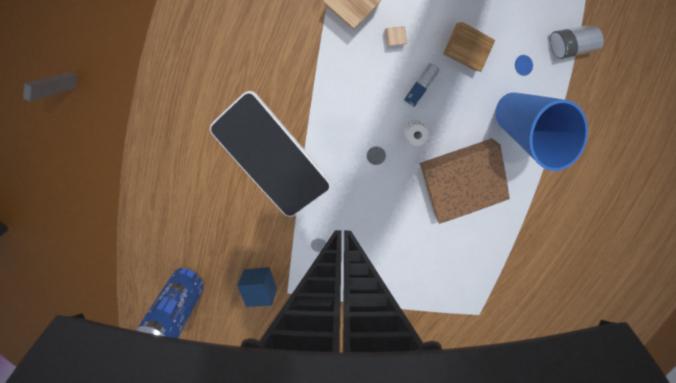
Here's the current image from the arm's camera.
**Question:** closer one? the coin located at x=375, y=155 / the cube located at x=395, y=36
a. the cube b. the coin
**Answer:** a. the cube

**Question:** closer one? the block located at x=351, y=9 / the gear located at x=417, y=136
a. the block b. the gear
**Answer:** a. the block

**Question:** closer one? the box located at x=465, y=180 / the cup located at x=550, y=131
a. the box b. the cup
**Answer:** b. the cup

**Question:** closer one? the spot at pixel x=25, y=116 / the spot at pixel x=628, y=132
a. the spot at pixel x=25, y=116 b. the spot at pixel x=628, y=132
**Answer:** b. the spot at pixel x=628, y=132

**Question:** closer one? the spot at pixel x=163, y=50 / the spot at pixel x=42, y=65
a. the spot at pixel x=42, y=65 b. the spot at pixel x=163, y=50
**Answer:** b. the spot at pixel x=163, y=50

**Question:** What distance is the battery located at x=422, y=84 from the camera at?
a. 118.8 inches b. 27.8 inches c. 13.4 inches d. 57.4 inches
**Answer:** c. 13.4 inches

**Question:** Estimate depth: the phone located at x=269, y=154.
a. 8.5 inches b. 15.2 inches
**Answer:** b. 15.2 inches

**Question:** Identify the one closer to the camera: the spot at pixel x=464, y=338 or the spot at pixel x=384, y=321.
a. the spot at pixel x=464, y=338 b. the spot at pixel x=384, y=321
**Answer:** b. the spot at pixel x=384, y=321

